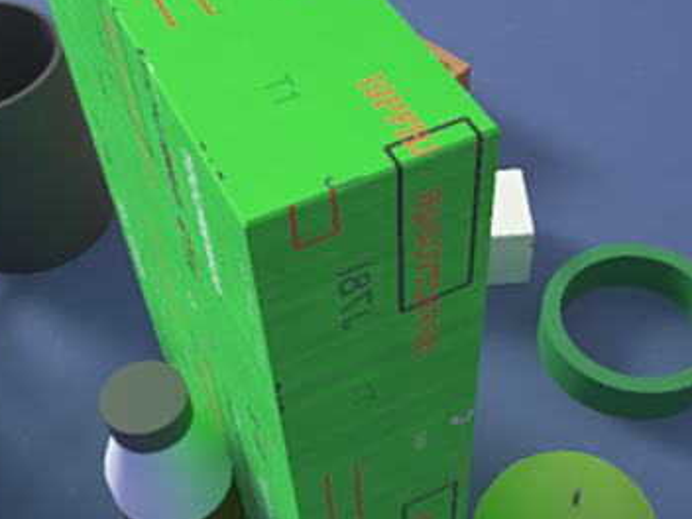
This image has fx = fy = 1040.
Point column 91, row 150 sits 564 mm from the camera.
From where the picture was taken, point column 299, row 288 is about 219 mm away.
Going straight from point column 563, row 4 to point column 173, row 390 covers 461 mm.
Between point column 563, row 223 and point column 559, row 358, the one more in the foreground is point column 559, row 358.
How much farther point column 563, row 4 is than point column 282, row 482 from the camera: 418 mm.
Relative to the camera, point column 173, row 390 sits at a depth of 355 mm.
